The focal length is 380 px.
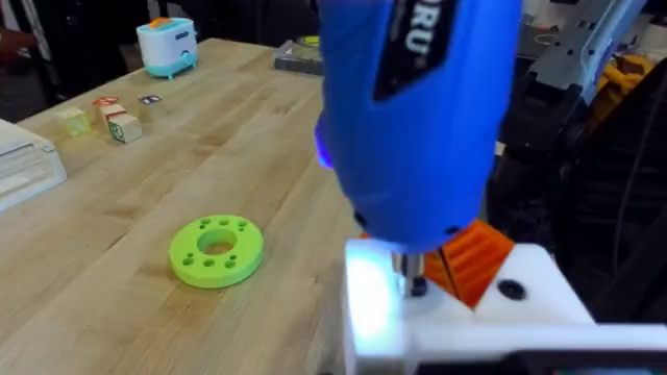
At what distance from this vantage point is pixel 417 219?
92mm

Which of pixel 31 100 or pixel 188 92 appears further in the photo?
pixel 31 100

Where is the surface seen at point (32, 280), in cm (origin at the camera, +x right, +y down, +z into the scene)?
(-27.2, 8.2, 34.6)

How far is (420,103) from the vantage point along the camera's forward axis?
0.254ft

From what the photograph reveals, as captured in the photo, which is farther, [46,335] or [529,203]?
[529,203]

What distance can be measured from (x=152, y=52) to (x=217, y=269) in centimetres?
55.6

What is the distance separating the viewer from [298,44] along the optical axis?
0.844 m

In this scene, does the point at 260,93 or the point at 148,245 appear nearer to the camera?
the point at 148,245

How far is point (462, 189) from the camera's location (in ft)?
0.291

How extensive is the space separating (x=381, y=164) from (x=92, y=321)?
333 millimetres

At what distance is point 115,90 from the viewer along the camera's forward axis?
0.705 meters

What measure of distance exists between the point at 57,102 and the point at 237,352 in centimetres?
277.5

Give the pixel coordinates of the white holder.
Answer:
(521, 302)

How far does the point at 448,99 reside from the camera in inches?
3.03

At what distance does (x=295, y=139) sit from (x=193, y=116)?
0.185 metres

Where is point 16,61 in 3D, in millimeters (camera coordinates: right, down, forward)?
(-2478, -1019, 2988)

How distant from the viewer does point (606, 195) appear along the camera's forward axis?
1249 millimetres

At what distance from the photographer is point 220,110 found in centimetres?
66.1
